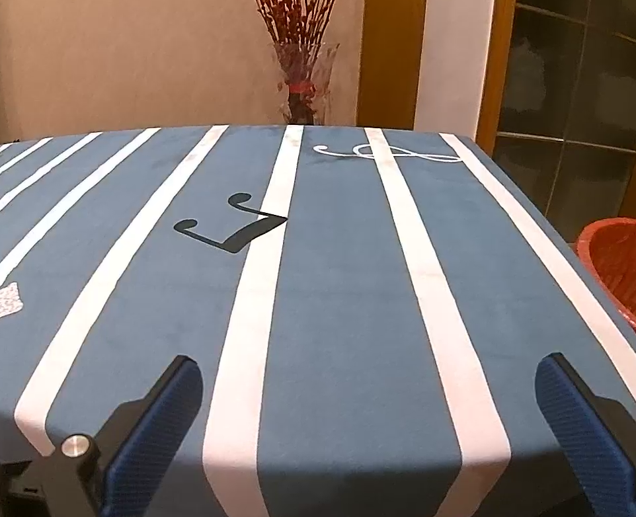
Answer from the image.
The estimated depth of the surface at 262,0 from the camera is sixty-two centimetres.
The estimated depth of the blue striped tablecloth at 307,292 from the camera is twenty-nine centimetres.
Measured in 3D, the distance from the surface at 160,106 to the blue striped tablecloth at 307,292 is one hundred centimetres.
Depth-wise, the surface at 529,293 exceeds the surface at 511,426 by ten centimetres.
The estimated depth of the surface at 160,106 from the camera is one hundred six centimetres.
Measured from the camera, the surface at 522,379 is twenty-two centimetres away.
